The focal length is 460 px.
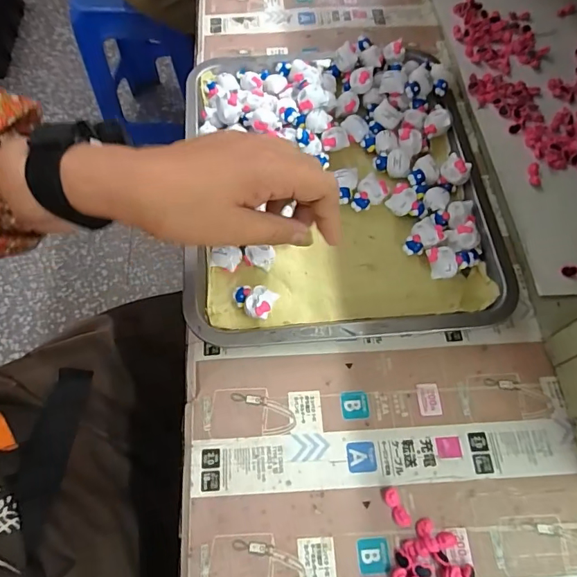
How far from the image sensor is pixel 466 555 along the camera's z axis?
30.2cm

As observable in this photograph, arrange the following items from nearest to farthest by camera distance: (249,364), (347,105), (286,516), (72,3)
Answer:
(286,516), (249,364), (347,105), (72,3)

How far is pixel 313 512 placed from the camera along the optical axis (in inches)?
12.29

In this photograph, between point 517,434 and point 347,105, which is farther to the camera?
point 347,105

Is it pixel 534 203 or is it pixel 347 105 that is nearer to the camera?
pixel 534 203

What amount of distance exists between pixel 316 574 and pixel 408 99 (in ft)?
1.331

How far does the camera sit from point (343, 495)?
12.47 inches

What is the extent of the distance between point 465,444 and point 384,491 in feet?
0.226

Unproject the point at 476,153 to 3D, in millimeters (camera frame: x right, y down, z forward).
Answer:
(184, -132, 447)

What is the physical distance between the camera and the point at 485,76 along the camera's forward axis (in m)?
0.468

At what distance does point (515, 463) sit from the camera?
0.327 m

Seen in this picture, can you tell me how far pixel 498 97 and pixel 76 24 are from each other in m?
0.974

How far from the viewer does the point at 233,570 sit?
0.299 metres

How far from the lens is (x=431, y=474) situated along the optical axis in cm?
32.3

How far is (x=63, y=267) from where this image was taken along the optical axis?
1.218 meters

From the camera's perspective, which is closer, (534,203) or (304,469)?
(304,469)

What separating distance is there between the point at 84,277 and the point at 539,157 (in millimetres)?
1110

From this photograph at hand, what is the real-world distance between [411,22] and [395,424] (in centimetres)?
46.2

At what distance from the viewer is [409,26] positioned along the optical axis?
20.89 inches

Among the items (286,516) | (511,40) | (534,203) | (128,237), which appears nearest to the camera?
(286,516)

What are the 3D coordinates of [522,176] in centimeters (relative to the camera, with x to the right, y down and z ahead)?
(21.0, -10.1, 41.2)

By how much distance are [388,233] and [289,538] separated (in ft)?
0.824

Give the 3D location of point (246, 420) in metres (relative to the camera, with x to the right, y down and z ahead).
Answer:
(-0.031, 0.097, 0.338)
